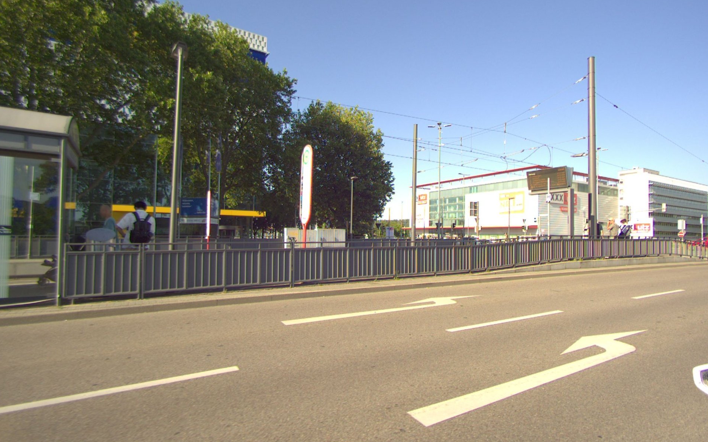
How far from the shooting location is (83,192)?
25.3m

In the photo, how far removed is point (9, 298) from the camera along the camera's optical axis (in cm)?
623

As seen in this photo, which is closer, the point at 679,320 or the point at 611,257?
the point at 679,320

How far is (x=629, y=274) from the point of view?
12.6m

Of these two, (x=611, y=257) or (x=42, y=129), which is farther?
(x=611, y=257)

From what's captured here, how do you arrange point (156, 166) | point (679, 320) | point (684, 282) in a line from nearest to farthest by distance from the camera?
point (679, 320) → point (684, 282) → point (156, 166)

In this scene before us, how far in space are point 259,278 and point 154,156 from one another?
1209 inches

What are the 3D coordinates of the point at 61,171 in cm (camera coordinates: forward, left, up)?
(607, 483, 79)

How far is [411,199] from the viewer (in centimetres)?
2578

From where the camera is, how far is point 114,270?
6.31 metres

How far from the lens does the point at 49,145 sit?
5890 mm

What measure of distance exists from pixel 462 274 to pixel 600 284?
3.73 meters

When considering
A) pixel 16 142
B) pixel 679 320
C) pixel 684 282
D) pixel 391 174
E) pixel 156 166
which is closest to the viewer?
pixel 16 142

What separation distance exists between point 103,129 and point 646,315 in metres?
33.5

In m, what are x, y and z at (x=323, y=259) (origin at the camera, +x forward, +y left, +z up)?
(8.37, 0.69, -0.85)

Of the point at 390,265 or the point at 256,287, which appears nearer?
the point at 256,287

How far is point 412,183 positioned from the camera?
84.5ft

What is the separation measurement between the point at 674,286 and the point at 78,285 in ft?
45.8

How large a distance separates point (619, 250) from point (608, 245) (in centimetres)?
89

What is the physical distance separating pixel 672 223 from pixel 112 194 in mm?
72387

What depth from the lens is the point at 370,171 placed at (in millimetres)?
43149

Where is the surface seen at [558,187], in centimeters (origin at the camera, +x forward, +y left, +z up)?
(1445, -812, 127)

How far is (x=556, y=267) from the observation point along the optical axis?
42.8ft
